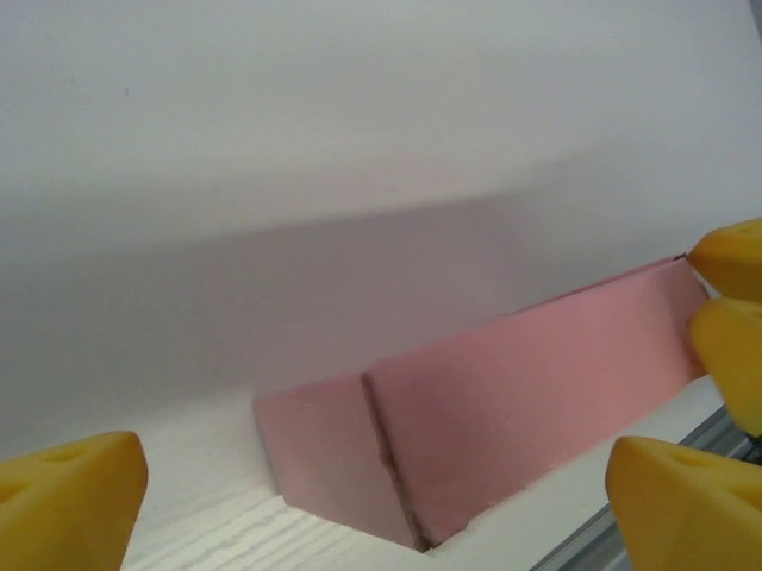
**Determine the physical width of the pink box.
1) 2 centimeters
2) 4 centimeters**
2

**Estimate the actual length of the pink box.
1) 7 centimeters
2) 10 centimeters
3) 16 centimeters
4) 23 centimeters**
3

**Range to the pink box?
1) 87 centimeters
2) 43 centimeters
3) 21 centimeters
4) 10 centimeters**
4

